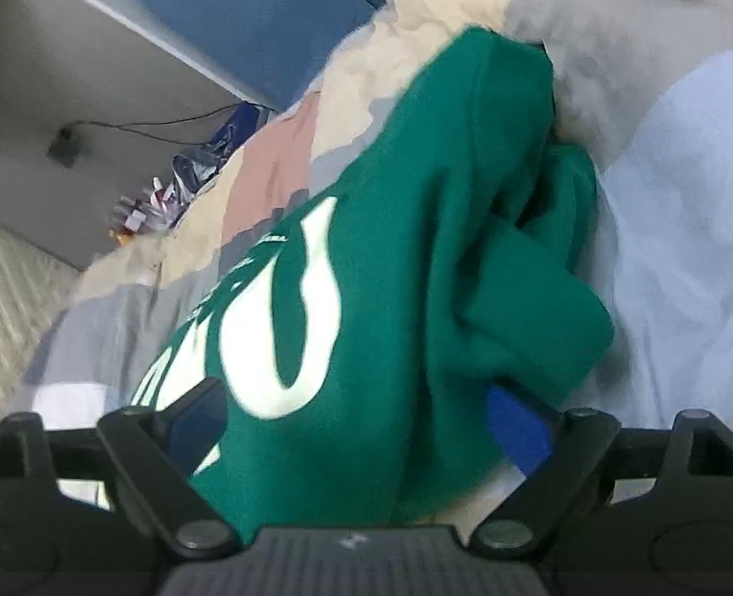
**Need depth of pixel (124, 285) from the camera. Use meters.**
Close to 0.727 meters.

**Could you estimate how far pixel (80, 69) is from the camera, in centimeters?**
116.6 centimeters, roughly.

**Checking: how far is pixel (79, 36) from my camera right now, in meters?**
Pixel (79, 36) sits about 1.084 meters away.

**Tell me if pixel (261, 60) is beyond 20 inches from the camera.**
yes

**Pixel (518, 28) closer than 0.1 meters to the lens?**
no

